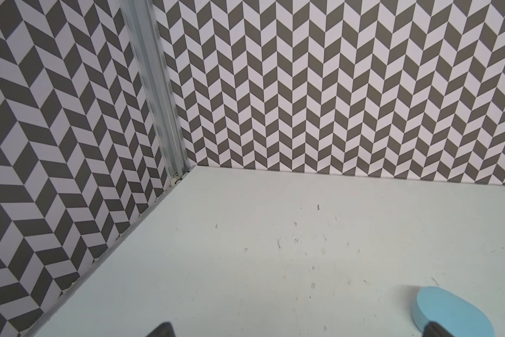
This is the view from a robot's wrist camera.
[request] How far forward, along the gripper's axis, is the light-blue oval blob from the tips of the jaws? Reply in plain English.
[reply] Looks like 3.4 inches.
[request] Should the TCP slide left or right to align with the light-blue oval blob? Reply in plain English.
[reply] Right, as far as I can tell.
